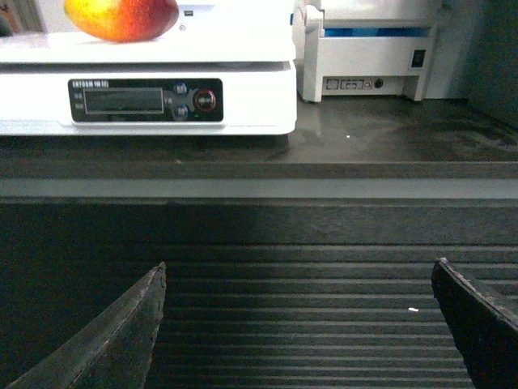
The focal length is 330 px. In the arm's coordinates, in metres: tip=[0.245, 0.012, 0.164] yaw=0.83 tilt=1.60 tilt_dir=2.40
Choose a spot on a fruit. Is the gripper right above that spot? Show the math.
Fruit: pixel (117, 20)
Spot straight below the gripper: (288, 376)
Offset right in the image ~ -0.152 m
Offset up in the image ~ 0.268 m
Image right, in the arm's axes = (cos(yaw), sin(yaw)) = (cos(0.83), sin(0.83)) = (0.675, 0.738)
Image up, in the arm's axes = (-sin(yaw), cos(yaw)) = (-0.738, 0.675)
Move = offset right * image right + offset up * image up = -0.152 * (0.675, 0.738) + 0.268 * (-0.738, 0.675) = (-0.300, 0.069) m
Target = tip + move = (0.245, 0.012) + (-0.300, 0.069) = (-0.055, 0.081) m
Length of the move = sqrt((-0.300)**2 + 0.069**2) = 0.308 m
Lined up (within 0.02 m)? 0.308 >= 0.02, so no
